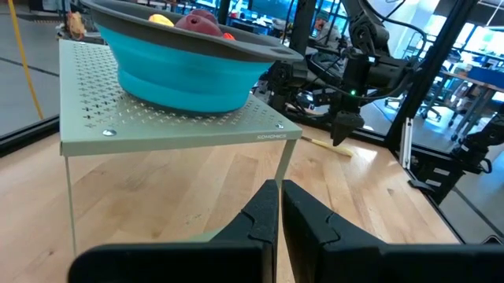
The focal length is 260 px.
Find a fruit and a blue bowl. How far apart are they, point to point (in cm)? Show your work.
Fruit: pixel (193, 23), depth ≈ 19.9 cm
Blue bowl: pixel (190, 71), depth ≈ 20.6 cm
Gap in the image plane ≈ 3.6 cm
Depth gap = 20.6 − 19.9 = 0.7 cm
Straight-line distance = √(gap in the image plane² + depth gap²) = √(3.6² + 0.7²) = 3.7 cm
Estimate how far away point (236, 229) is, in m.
0.065
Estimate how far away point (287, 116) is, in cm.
78.6
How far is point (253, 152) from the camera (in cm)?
54.5
